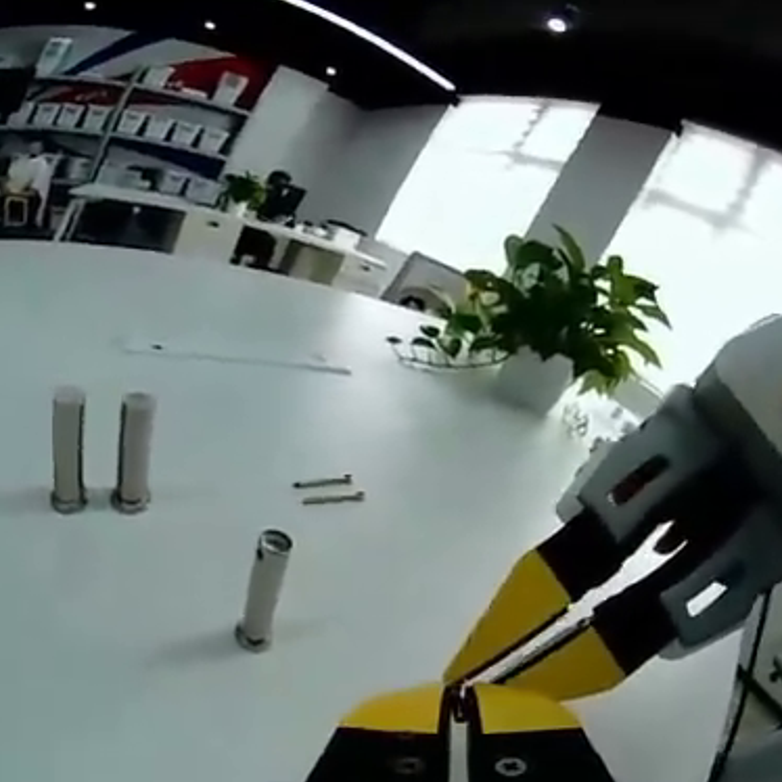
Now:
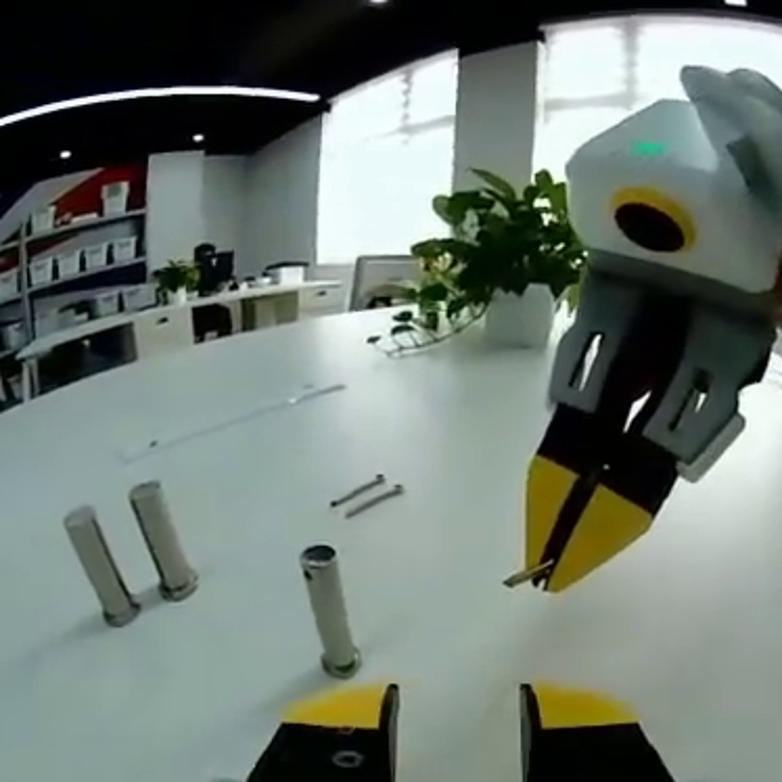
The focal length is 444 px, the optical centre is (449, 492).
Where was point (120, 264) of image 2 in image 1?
[202, 152]
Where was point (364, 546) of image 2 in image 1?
[309, 539]
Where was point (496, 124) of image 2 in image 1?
[597, 190]
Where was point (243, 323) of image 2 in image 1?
[282, 262]
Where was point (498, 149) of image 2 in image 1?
[586, 214]
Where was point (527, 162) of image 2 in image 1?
[607, 238]
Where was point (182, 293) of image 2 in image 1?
[242, 208]
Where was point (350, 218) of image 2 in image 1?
[422, 212]
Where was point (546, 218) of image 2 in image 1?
[601, 300]
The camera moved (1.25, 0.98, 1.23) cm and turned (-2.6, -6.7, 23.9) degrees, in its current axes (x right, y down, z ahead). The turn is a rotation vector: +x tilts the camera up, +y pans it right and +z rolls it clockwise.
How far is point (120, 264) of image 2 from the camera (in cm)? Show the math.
In image 1: (202, 152)
Lens distortion: too large to triangulate
Depth by eye ≈ 326.4 cm
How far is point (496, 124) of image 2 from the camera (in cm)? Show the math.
In image 1: (597, 190)
Lens distortion: too large to triangulate
Depth by eye ≈ 209.4 cm
